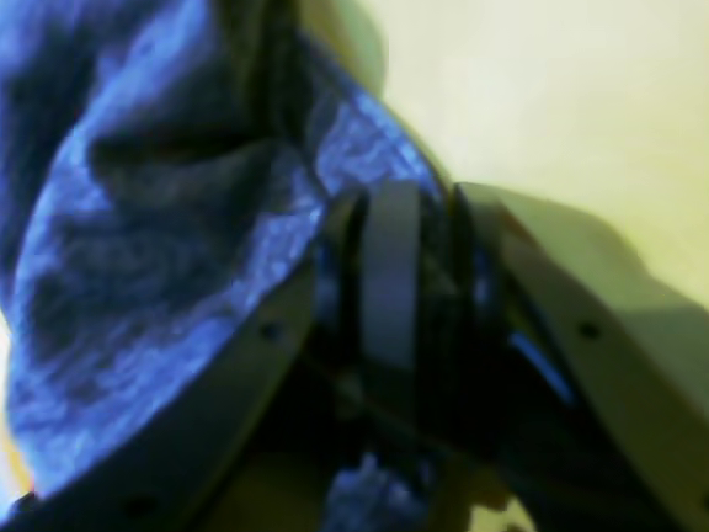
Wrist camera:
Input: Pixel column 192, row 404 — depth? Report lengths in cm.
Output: around 7.5 cm
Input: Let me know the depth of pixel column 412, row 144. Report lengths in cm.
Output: around 13.5 cm
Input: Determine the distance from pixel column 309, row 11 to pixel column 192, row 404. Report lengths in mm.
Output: around 97 mm
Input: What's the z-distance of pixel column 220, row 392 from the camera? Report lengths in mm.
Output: around 76 mm
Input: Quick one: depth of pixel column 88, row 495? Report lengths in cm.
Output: around 6.4 cm
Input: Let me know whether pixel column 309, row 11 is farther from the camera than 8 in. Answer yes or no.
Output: no
